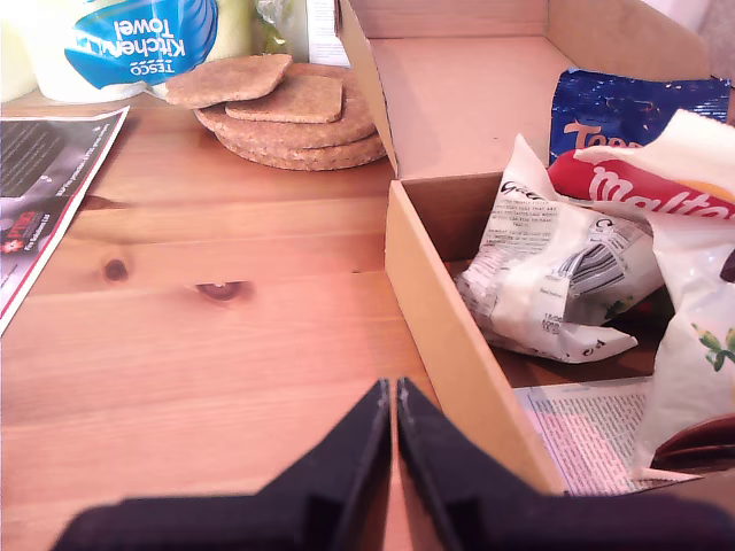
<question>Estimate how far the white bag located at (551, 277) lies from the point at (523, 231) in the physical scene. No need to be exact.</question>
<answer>~4 centimeters</answer>
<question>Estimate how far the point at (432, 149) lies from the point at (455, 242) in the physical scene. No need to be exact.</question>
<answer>~6 centimeters</answer>
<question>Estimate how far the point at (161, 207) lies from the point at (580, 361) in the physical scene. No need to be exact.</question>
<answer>~31 centimeters</answer>
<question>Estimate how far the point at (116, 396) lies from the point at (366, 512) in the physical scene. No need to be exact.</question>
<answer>~21 centimeters</answer>
